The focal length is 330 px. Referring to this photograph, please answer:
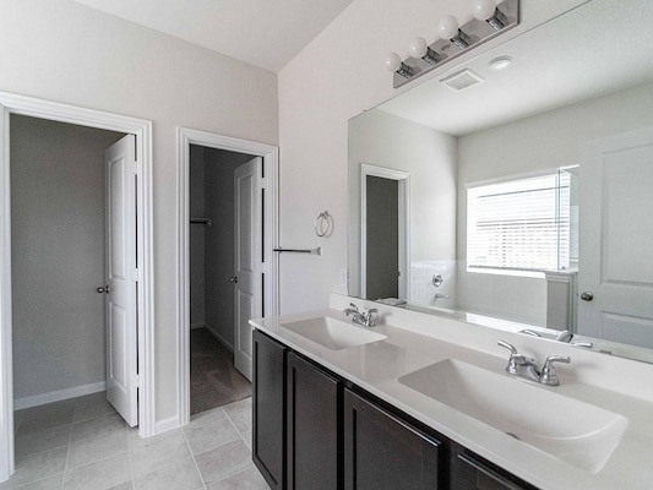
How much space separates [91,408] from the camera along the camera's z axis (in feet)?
9.32

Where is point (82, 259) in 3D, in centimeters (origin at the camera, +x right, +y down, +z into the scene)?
(-220, 13, 314)

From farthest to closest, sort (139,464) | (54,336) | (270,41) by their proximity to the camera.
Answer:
(54,336) → (270,41) → (139,464)

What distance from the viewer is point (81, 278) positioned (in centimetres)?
314

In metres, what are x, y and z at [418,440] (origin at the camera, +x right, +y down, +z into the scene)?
(0.26, 0.55, 0.90)

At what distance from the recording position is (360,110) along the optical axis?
6.72 ft

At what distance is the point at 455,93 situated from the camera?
1.51 metres

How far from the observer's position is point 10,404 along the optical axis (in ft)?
6.66

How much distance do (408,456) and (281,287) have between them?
2.11m

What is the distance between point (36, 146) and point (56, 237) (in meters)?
0.78

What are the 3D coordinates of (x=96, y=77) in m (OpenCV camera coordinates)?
(-1.49, -1.10, 2.25)

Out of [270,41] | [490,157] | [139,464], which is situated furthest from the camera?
[270,41]

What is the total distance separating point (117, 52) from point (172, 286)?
5.39ft

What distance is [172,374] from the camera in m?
2.50

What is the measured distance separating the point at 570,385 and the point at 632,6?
125 cm

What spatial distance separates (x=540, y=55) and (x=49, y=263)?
3796mm

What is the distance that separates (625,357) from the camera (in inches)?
38.0

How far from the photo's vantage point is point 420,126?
5.54 ft

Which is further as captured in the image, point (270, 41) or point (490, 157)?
point (270, 41)

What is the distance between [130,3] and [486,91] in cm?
228

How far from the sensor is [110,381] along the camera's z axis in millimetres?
2881

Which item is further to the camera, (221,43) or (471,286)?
(221,43)
